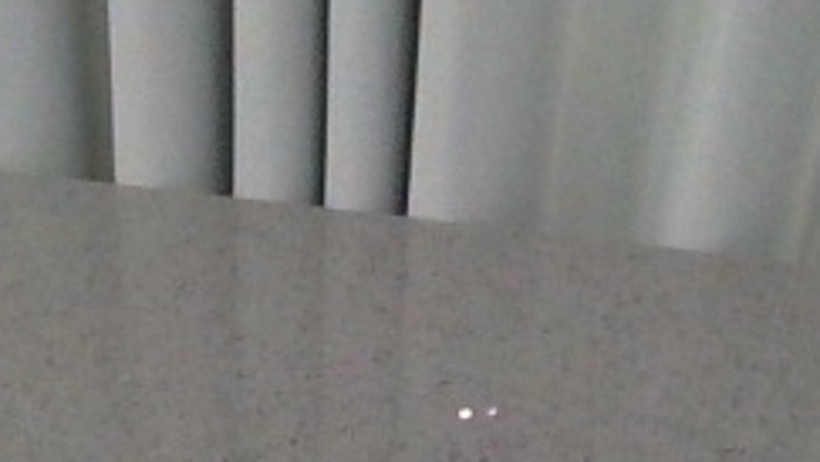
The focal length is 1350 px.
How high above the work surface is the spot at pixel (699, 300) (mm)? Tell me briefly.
It's 0 mm up.
